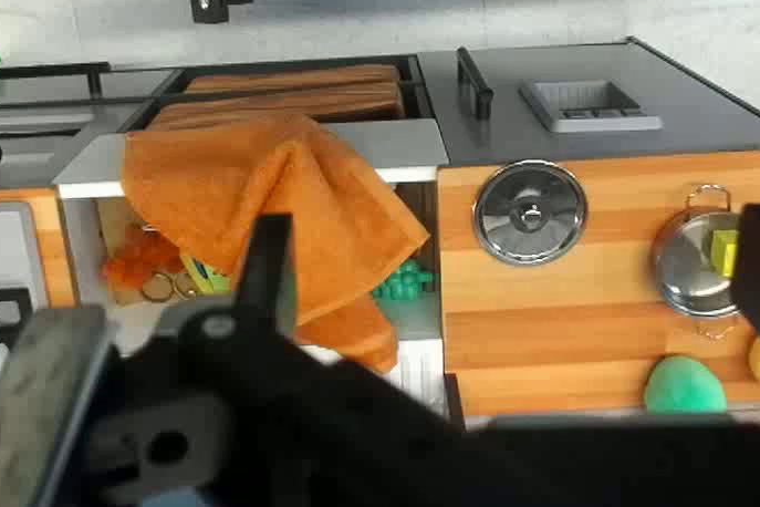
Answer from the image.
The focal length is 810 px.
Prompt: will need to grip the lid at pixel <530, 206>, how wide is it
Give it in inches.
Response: roughly 4.0in

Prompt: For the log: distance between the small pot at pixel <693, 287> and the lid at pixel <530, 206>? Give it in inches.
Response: Approximately 6.9in.

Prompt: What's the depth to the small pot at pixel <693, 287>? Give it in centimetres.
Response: It's about 75.3cm away.

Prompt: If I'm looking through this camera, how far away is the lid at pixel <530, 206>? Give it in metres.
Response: Roughly 0.726m from the viewpoint.

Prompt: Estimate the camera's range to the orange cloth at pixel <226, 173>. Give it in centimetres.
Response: Maybe 70.4cm.

